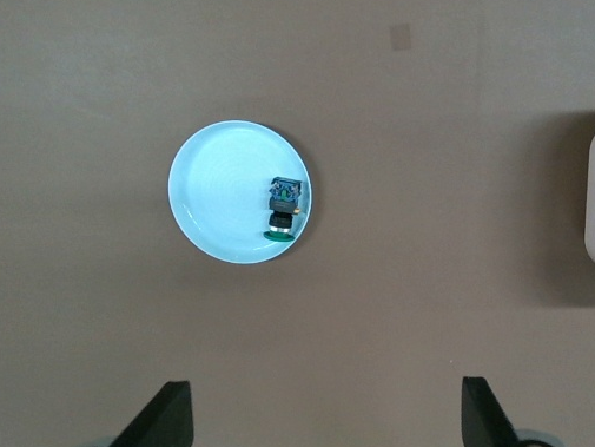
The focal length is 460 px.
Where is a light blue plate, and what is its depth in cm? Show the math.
Position in the image: (225, 168)
Edges: (191, 241), (288, 144)
Span in the image = sqrt((288 - 191)^2 + (241 - 144)^2) = 137 px
Physical span ≈ 18.2 cm
Depth = focal length * physical span / span in the image = 460 * 18.2 / 137 = 61.1 cm
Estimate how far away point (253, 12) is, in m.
0.551
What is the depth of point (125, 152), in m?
0.596
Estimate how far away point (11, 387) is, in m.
0.680
